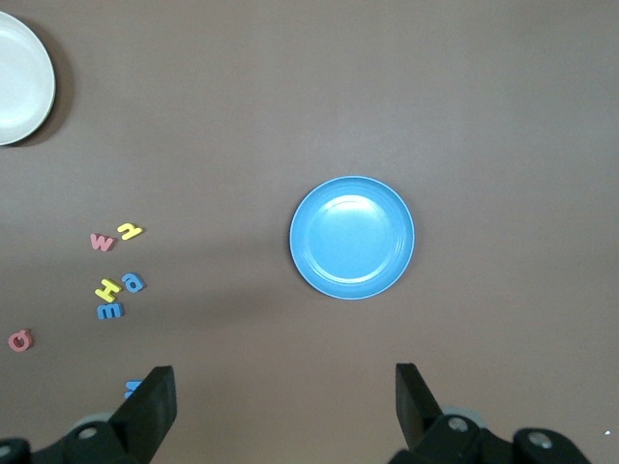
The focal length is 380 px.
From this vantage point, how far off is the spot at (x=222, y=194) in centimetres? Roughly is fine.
60cm

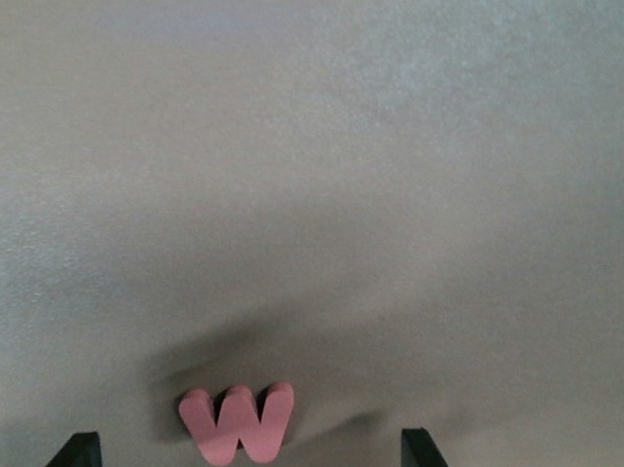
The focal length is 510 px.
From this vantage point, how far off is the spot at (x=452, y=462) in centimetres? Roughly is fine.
17cm

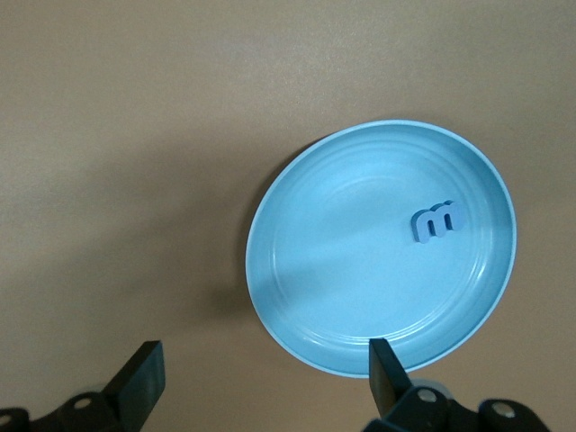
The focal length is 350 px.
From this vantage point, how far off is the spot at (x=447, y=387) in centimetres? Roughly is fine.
31cm

